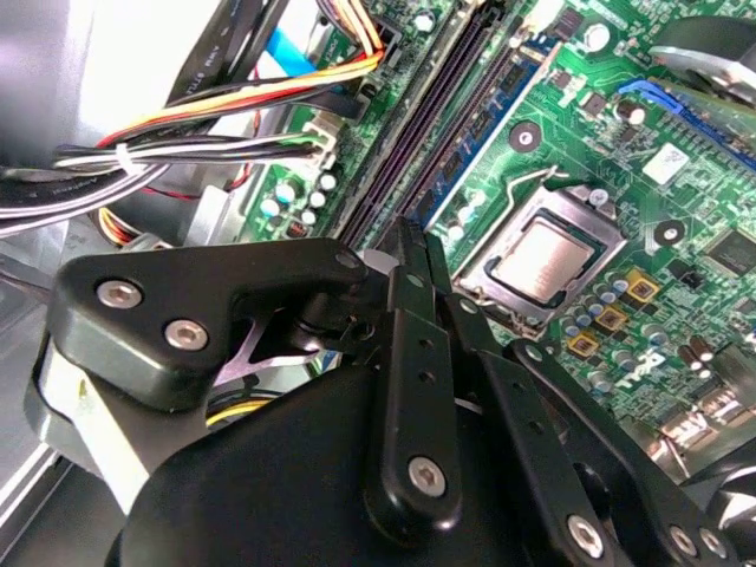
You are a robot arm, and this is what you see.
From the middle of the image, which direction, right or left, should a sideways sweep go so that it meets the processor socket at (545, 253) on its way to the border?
Right.
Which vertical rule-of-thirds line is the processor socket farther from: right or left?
Left.
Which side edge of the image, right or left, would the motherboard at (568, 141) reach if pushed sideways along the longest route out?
Left.
